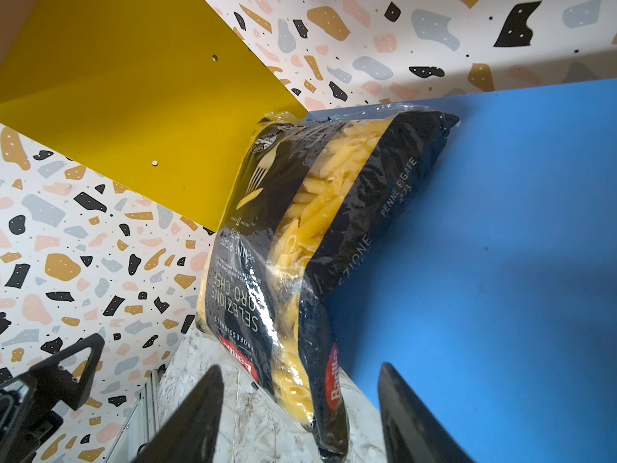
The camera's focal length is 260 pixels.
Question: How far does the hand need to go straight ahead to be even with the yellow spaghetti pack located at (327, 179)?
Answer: Something like 3.9 in.

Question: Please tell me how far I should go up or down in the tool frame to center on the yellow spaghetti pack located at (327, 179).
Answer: Go 1.6 in up.

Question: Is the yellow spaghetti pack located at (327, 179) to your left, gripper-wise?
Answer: no

